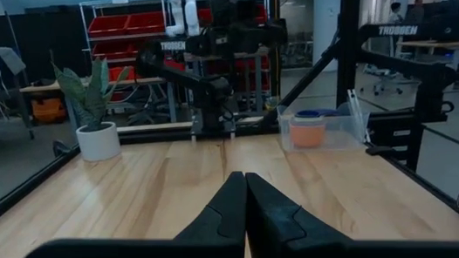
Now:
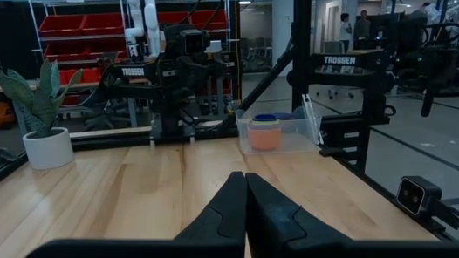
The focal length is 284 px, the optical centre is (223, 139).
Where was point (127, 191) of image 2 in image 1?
[171, 184]
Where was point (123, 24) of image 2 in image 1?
[164, 23]
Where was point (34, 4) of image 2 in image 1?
[84, 7]
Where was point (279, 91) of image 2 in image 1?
[322, 86]
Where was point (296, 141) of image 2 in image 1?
[340, 138]
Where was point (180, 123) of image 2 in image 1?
[220, 119]
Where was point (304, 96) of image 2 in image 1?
[350, 91]
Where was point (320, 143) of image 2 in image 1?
[367, 141]
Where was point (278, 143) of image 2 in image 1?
[322, 140]
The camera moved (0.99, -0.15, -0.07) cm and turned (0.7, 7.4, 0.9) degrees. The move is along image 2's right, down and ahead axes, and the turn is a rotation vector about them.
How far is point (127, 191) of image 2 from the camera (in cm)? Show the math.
In image 1: (171, 184)
Lens distortion: small
Without the rotation = (171, 184) rotated by (-0.7, -7.4, -0.9) degrees = (133, 190)
Parallax in x = 133 - 127 = 6 px, too small to triangulate
Depth by eye ≈ 52.7 cm
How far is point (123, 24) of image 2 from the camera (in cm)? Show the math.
In image 1: (164, 23)
Lens distortion: small
Without the rotation = (164, 23) rotated by (-0.7, -7.4, -0.9) degrees = (123, 24)
Parallax in x = 123 - 123 = 0 px, too small to triangulate
Depth by eye ≈ 350.9 cm
